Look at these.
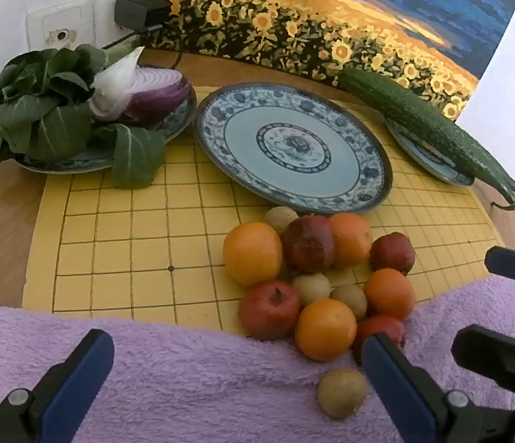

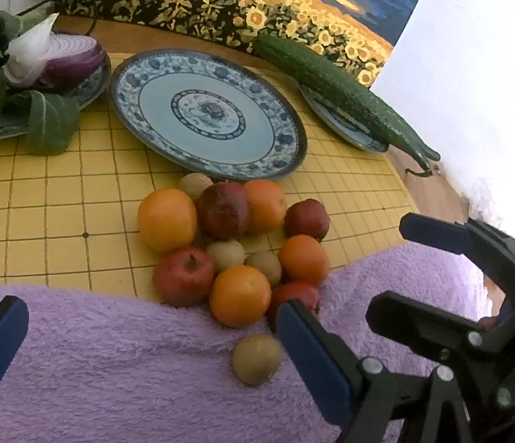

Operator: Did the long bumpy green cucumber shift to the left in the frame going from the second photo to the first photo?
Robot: No
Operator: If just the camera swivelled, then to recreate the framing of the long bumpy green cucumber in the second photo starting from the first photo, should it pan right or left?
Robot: Right
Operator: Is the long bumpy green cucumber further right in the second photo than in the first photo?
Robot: No
